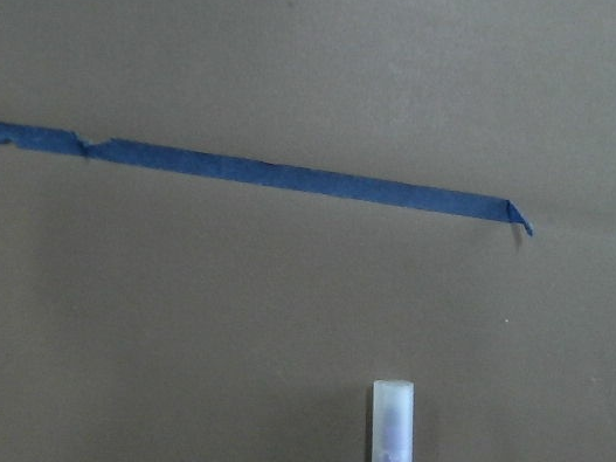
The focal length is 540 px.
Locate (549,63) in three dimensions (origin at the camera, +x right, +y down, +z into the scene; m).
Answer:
(0.106, -0.073, 0.234)

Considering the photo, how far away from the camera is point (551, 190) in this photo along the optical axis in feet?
0.748

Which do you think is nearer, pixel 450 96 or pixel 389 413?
pixel 389 413

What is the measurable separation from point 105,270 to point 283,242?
7.2 cm

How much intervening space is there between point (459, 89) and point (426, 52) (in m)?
0.022

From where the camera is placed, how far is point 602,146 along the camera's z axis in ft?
0.757

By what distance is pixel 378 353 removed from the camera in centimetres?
21.9

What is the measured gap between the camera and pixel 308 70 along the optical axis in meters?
0.230

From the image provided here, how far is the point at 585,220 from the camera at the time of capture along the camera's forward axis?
0.227 meters

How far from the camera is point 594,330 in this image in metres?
0.223

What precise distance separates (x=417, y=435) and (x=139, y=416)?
11.0cm

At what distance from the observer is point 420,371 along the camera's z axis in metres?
0.219

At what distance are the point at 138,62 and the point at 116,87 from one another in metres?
0.014

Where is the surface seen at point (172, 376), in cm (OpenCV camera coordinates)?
(-5.3, 5.7, 21.6)

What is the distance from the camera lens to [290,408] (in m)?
0.216

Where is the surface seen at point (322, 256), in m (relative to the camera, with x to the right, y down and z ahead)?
(0.006, 0.011, 0.222)

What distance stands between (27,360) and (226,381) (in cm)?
7.8

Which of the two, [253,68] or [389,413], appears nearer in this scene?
[389,413]

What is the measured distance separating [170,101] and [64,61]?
1.83 inches

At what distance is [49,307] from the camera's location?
217 mm

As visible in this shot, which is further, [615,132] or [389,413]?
[615,132]
